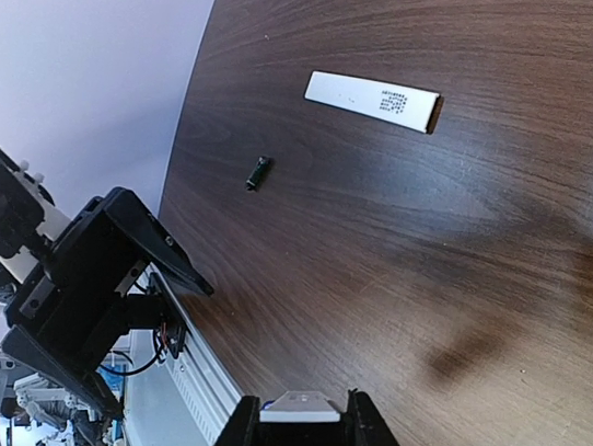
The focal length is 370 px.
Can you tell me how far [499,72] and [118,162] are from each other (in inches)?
26.50

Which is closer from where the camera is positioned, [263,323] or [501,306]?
[501,306]

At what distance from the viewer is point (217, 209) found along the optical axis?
19.19 inches

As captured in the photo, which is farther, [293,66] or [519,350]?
[293,66]

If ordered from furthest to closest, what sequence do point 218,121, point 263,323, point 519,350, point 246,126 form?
point 218,121
point 246,126
point 263,323
point 519,350

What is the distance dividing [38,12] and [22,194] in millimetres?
613

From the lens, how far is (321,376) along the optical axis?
29.7 cm

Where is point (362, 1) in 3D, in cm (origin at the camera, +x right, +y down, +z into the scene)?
(6.2, -20.6, 30.1)

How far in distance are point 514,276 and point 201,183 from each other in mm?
452

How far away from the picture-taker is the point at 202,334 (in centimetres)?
49.2

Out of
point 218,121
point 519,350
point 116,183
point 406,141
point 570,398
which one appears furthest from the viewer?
point 116,183

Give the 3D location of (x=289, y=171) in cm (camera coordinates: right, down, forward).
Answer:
(-0.7, -5.1, 36.5)

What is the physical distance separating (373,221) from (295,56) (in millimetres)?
215

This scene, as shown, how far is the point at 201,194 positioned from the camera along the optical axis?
53.5 centimetres

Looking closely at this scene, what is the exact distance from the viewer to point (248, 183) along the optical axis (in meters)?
0.409

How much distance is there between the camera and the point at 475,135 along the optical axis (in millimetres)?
210

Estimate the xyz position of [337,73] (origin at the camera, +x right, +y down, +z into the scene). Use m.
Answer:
(0.038, -0.136, 0.320)

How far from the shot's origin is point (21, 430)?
3012 millimetres

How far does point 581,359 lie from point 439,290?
0.100 meters

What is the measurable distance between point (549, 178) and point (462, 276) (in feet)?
0.260

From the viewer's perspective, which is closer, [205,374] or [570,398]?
[570,398]

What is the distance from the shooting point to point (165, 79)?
668mm

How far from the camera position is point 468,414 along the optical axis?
0.624 feet
